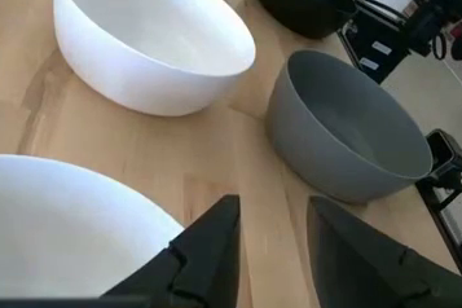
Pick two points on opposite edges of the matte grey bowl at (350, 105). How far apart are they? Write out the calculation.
Real span ≈ 13.0 cm
Edge pixels: (281, 72), (398, 189)
Span in the image = sqrt((398 - 281)^2 + (189 - 72)^2) = 165 px
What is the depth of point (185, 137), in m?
0.28
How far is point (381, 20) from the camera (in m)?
0.79
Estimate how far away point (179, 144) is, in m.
0.28
